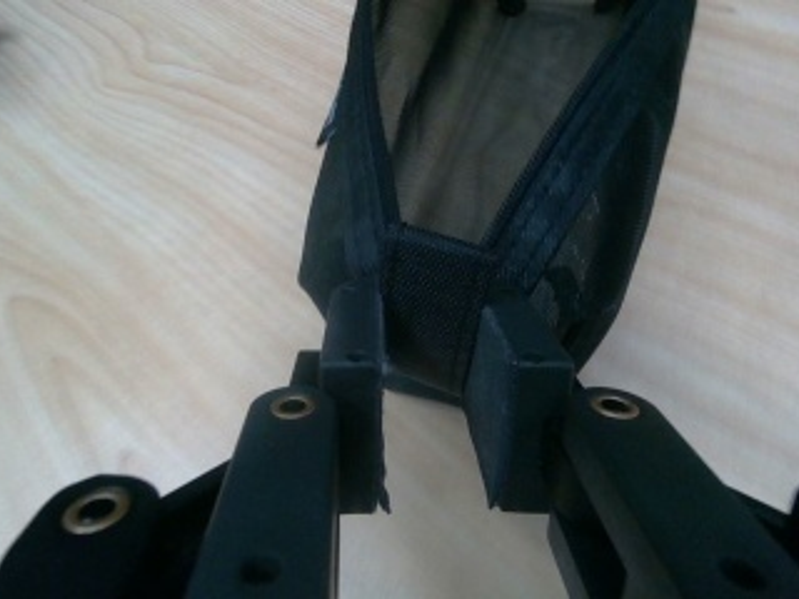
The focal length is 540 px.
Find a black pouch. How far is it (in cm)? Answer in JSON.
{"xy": [543, 195], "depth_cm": 9.4}
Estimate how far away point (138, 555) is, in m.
0.05
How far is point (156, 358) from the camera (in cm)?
18.2
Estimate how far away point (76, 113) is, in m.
0.26
